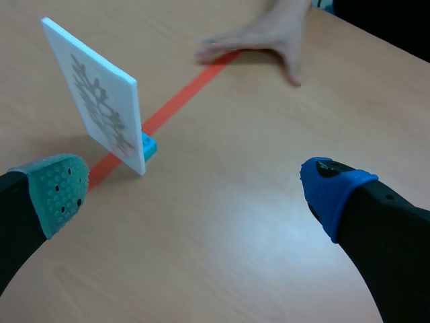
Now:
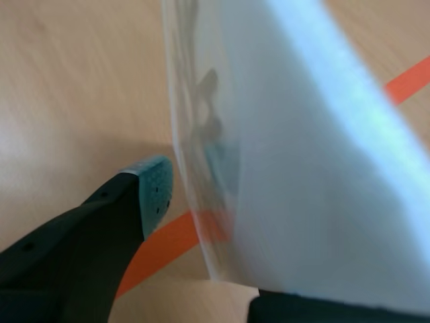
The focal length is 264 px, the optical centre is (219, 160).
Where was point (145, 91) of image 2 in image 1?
[64, 101]
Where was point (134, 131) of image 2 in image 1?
[64, 124]
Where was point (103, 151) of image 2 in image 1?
[48, 139]
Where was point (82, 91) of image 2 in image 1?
[23, 109]
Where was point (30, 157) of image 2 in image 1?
[3, 152]
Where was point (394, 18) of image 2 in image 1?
[210, 27]
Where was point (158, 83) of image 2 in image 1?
[71, 95]
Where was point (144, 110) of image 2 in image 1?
[66, 111]
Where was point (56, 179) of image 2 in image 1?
[24, 159]
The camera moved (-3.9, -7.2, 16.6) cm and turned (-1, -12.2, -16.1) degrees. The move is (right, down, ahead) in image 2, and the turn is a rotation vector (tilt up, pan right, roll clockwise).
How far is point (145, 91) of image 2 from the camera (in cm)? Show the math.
In image 1: (64, 101)
Lens distortion: small
Corrected for the turn = (64, 101) rotated by (1, 12.2, 16.1) degrees = (151, 71)
Parallax in y = 71 - 91 = -20 px
Pixels from centre = 71 - 160 = -89 px
Depth = (focal length × move down - pixels from centre × move ahead) / parallax = (264 × (-7.2) - (-89) × 16.6) / (-20) = (-1900.8 - (-1477.4)) / (-20) = -423.4 / (-20) = 21.2 cm
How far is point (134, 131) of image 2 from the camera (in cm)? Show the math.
In image 1: (64, 124)
Lens distortion: small
Corrected for the turn = (64, 124) rotated by (1, 12.2, 16.1) degrees = (146, 92)
Parallax in y = 92 - 131 = -39 px
Pixels from centre = 92 - 160 = -68 px
Depth = (focal length × move down - pixels from centre × move ahead) / parallax = (264 × (-7.2) - (-68) × 16.6) / (-39) = (-1900.8 - (-1128.8)) / (-39) = -772 / (-39) = 19.8 cm
